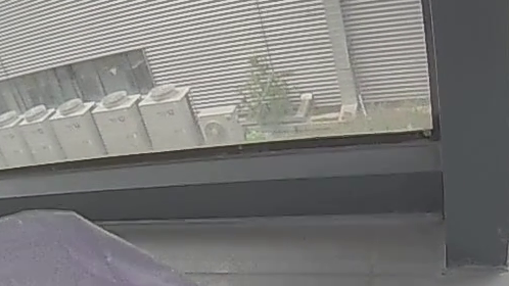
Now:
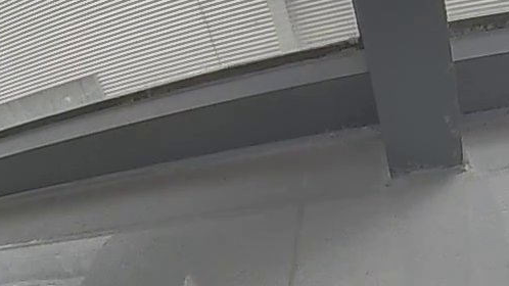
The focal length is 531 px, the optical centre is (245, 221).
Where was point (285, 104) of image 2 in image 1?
[365, 189]
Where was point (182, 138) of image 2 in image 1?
[272, 201]
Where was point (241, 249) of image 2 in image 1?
out of view
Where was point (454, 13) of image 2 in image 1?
out of view
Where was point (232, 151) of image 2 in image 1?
[313, 218]
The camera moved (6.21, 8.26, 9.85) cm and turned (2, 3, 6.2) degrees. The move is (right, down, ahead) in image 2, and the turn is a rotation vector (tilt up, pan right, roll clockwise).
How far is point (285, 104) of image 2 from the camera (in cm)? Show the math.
Same point in image 1: (365, 189)
Lens distortion: small
Corrected for the turn = (365, 189) rotated by (-2, -3, -6.2) degrees = (333, 197)
Parallax in y = 197 − 104 = 93 px
Pixels from centre = 197 − 221 = -24 px
Depth = (focal length × move down − pixels from centre × move ahead) ÷ parallax = (531 × 8.26 − (-24) × 9.85) ÷ 93 = (4386.06 − (-236.4)) ÷ 93 = 4622.46 ÷ 93 = 49.7 cm
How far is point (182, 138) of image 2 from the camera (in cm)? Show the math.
Same point in image 1: (272, 201)
Lens distortion: small
Corrected for the turn = (272, 201) rotated by (-2, -3, -6.2) degrees = (243, 218)
Parallax in y = 218 − 138 = 80 px
Pixels from centre = 218 − 221 = -3 px
Depth = (focal length × move down − pixels from centre × move ahead) ÷ parallax = (531 × 8.26 − (-3) × 9.85) ÷ 80 = (4386.06 − (-29.55)) ÷ 80 = 4415.61 ÷ 80 = 55.2 cm
